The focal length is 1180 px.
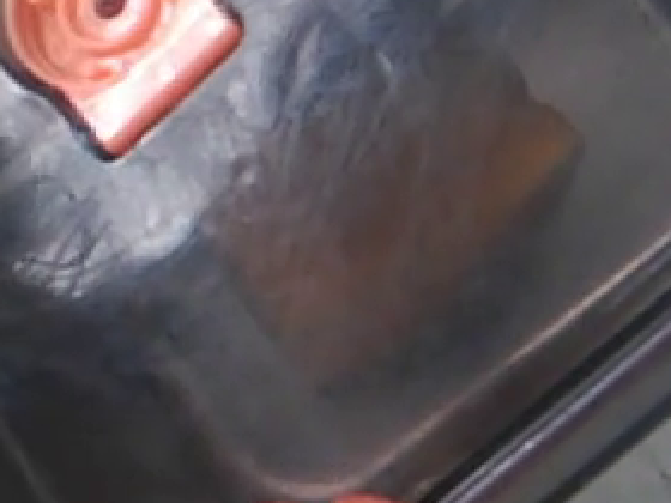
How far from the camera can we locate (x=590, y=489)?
217 millimetres

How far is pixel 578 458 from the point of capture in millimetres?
148

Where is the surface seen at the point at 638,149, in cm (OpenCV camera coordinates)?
(5.5, -1.8, 21.4)

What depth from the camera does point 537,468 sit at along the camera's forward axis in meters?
0.148

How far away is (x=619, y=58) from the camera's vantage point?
0.215 m

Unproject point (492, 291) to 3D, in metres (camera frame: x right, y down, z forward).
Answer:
(0.029, 0.007, 0.215)

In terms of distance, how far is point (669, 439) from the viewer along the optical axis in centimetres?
21.3

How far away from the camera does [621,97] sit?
0.215m

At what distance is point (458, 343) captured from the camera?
21.5 centimetres

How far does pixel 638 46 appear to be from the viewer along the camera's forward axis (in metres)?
0.214

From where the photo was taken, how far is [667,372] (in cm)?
14.5

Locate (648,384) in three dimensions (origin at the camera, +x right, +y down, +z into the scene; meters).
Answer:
(0.039, 0.016, 0.146)
